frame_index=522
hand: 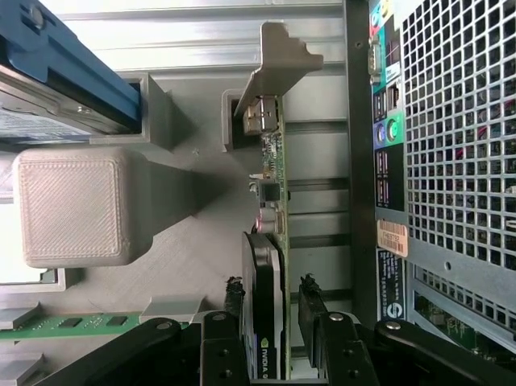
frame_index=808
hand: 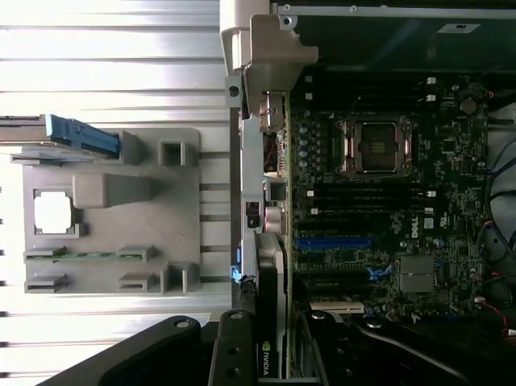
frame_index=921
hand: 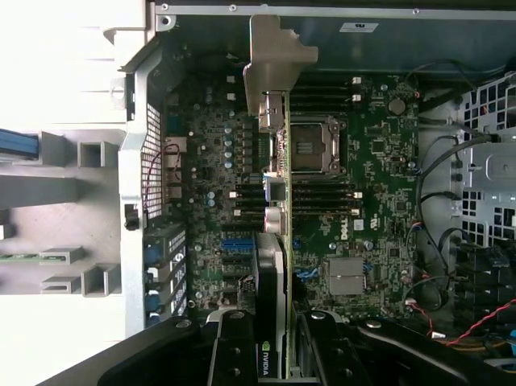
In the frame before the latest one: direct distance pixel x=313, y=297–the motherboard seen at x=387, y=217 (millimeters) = 135
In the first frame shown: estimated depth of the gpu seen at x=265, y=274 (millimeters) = 140
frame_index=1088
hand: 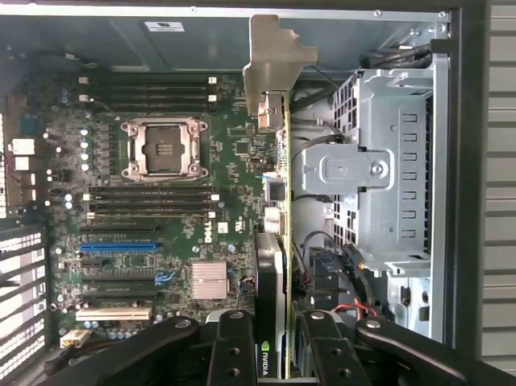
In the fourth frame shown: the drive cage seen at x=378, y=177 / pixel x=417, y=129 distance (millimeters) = 60
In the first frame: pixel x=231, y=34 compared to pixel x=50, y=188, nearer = pixel x=50, y=188
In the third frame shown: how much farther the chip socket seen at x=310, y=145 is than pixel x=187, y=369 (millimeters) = 287
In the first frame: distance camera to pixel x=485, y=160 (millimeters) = 111
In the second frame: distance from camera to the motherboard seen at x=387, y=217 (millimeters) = 394
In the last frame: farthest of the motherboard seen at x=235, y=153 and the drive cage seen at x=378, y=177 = motherboard
